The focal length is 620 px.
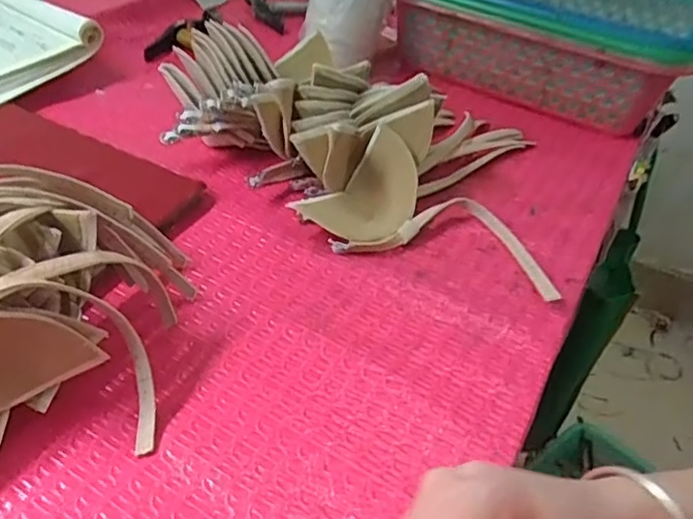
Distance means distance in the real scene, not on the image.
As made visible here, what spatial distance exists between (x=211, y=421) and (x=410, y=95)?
1.096 feet

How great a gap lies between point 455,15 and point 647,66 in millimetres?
208

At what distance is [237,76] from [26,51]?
263 mm

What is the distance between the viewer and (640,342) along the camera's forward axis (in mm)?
1689

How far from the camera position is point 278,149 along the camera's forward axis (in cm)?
59.5

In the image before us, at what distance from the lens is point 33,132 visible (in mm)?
590

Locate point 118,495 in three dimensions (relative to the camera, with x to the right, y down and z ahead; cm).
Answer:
(-13.0, 13.5, 32.7)

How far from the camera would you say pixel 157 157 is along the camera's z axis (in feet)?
1.994

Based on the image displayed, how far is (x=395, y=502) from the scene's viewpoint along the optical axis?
1.167ft

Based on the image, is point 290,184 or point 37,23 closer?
point 290,184

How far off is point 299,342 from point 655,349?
1.481 meters

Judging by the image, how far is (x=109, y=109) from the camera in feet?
2.323

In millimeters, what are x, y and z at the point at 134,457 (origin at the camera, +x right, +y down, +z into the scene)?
(-127, 119, 348)

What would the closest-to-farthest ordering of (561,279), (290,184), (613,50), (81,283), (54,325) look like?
(54,325) → (81,283) → (561,279) → (290,184) → (613,50)

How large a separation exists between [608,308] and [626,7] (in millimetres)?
385

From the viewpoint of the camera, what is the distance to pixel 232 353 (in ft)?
1.404

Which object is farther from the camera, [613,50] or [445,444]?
[613,50]

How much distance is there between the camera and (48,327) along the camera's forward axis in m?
0.331

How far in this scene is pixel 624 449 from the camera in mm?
1336

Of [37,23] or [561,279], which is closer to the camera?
[561,279]

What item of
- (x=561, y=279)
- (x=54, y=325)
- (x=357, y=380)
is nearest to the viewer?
(x=54, y=325)

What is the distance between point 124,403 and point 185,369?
0.161ft

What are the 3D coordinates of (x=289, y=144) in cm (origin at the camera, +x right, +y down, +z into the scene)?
(-5.4, -10.3, 57.5)
